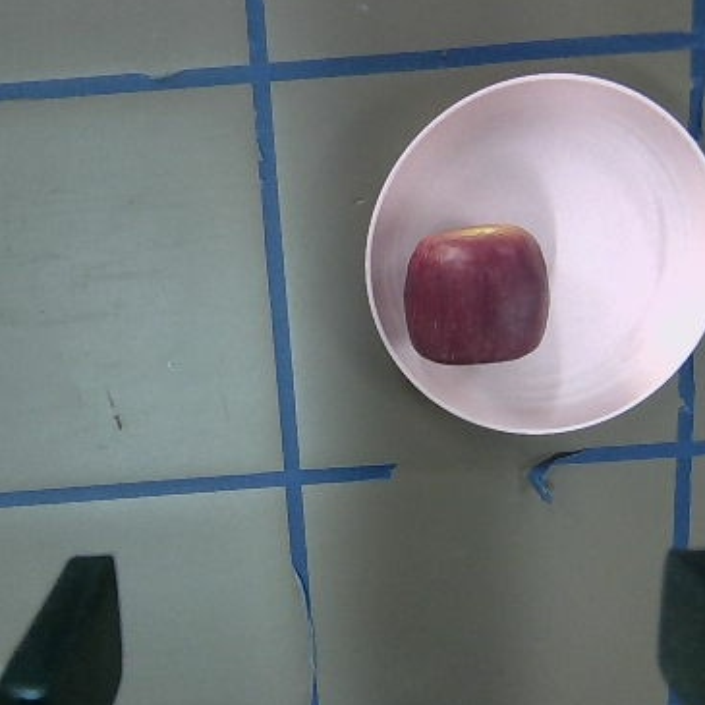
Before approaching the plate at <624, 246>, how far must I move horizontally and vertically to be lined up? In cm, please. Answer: 15.0 centimetres to the right, then 2.7 centimetres up
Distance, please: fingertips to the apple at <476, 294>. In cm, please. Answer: 30.0 centimetres
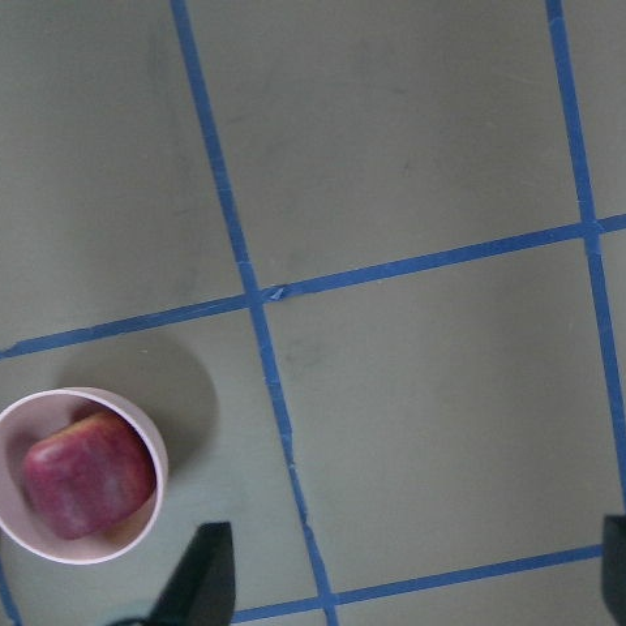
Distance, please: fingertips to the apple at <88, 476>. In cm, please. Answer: 28.8 centimetres
